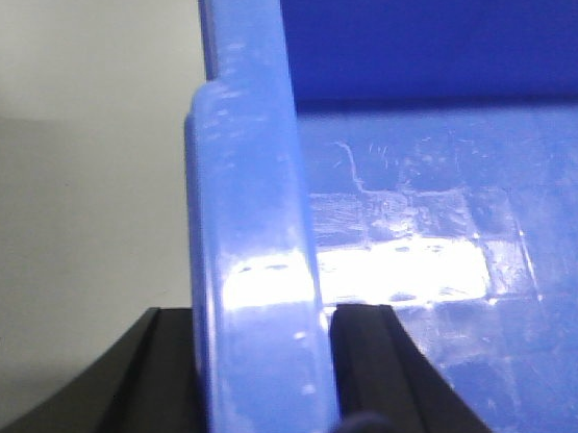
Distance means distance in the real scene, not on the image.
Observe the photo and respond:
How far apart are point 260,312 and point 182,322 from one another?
2.3cm

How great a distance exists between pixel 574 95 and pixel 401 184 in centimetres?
13.9

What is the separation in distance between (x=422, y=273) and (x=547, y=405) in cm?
8.6

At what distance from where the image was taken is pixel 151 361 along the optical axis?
87 mm

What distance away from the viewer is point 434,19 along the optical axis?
245 mm

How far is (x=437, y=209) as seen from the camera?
296mm

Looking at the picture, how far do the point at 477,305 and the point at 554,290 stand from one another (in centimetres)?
4.8

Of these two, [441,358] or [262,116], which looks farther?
[441,358]

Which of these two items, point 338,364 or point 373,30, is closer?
point 338,364

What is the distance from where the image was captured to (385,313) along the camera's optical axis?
3.75 inches

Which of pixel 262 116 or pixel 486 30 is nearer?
pixel 262 116

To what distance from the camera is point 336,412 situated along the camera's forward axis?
0.077m

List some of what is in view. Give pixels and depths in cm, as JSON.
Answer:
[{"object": "blue bin", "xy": [252, 202], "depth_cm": 8.8}]

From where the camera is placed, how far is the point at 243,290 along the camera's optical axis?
0.266 feet

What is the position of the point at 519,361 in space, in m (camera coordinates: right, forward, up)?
(0.117, 0.277, -0.074)

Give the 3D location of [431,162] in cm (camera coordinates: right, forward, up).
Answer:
(8.2, 30.3, 3.1)

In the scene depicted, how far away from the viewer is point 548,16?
0.847ft

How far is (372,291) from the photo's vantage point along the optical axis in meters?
0.272
